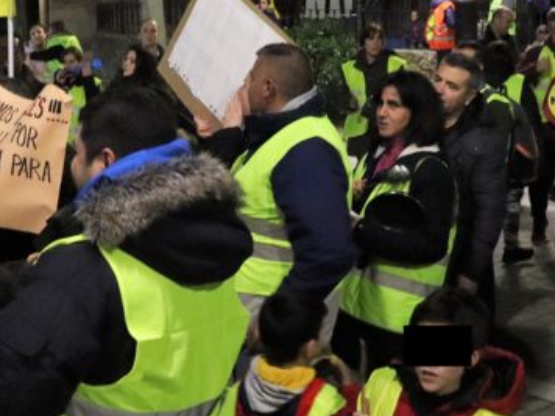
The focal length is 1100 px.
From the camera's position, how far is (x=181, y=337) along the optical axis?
110 inches

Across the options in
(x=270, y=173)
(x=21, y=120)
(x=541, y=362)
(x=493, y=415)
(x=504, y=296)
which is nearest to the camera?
(x=493, y=415)

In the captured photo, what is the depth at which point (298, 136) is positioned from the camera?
407 cm

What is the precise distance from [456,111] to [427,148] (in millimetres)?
1027

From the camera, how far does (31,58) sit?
12.2 m

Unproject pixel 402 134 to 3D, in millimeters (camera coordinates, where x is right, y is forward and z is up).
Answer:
(542, 4827, 318)

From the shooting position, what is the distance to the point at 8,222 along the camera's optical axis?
5087 mm

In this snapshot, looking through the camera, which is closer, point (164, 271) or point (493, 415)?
point (164, 271)

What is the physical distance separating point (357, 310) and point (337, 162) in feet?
3.10

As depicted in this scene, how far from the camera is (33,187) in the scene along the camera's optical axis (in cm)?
508

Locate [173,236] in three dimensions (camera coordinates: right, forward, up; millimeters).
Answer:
(-257, 2730, -70)

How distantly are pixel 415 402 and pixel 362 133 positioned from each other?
615 centimetres

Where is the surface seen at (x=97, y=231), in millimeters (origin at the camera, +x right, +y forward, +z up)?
(-436, 2650, -57)

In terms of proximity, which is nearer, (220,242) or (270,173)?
(220,242)

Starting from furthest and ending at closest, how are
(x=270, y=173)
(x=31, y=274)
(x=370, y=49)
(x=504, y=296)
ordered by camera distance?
(x=370, y=49) > (x=504, y=296) > (x=270, y=173) > (x=31, y=274)

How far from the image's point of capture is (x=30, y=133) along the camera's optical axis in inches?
199

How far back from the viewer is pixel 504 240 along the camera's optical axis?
29.8 feet

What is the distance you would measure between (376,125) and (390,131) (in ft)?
0.48

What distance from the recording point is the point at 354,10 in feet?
73.7

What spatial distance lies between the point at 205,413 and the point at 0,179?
2464 millimetres

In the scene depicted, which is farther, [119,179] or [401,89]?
[401,89]

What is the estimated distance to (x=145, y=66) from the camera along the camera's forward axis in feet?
28.8

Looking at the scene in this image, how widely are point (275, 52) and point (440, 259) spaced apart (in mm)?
1151
